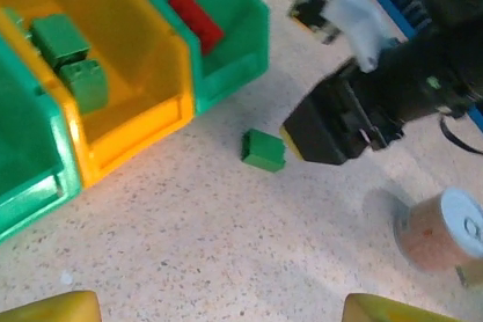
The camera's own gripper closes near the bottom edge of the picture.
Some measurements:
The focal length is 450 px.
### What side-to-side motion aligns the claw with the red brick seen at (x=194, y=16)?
Left: 3 cm.

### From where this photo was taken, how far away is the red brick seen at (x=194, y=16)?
45 cm.

